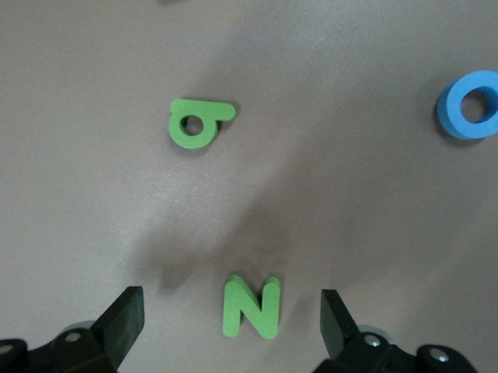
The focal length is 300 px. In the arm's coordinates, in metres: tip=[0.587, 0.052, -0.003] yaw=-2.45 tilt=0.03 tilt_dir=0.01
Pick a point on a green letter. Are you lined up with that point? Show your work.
Green letter: pixel (241, 299)
Where the gripper would land: (232, 303)
Gap right in the image ≈ 0.006 m
Gap up in the image ≈ 0.004 m
Image right, in the arm's axes = (cos(yaw), sin(yaw)) = (cos(-2.45), sin(-2.45)) = (-0.770, -0.638)
Image up, in the arm's axes = (-sin(yaw), cos(yaw)) = (0.638, -0.770)
Move = gap right * image right + gap up * image up = 0.006 * (-0.770, -0.638) + 0.004 * (0.638, -0.770) = (-0.002, -0.007) m
Goal = tip + move = (0.587, 0.052) + (-0.002, -0.007) = (0.585, 0.045) m
Distance to move = sqrt((-0.002)^2 + (-0.007)^2) = 0.007 m
Lined up (within 0.02 m)? 0.007 < 0.02, so yes
